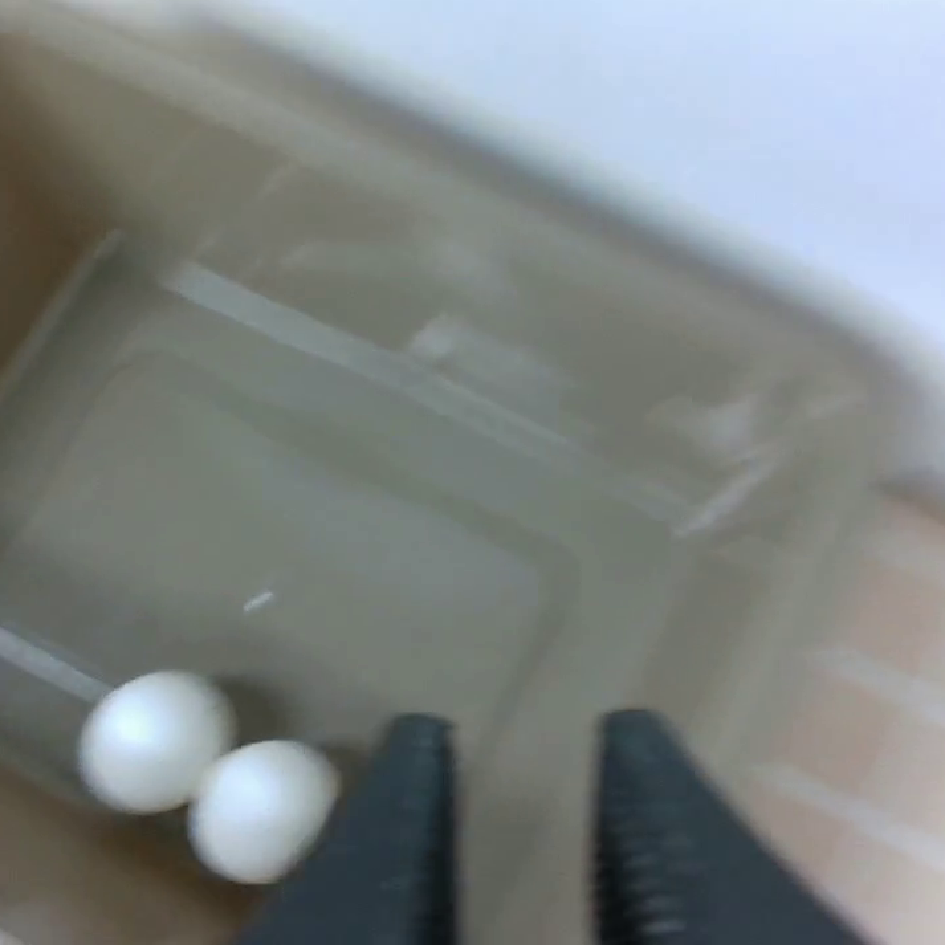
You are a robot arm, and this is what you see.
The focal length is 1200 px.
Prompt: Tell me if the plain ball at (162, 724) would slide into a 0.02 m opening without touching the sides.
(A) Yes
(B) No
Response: (B) No

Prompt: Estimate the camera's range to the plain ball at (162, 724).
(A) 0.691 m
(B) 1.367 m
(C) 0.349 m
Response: (C) 0.349 m

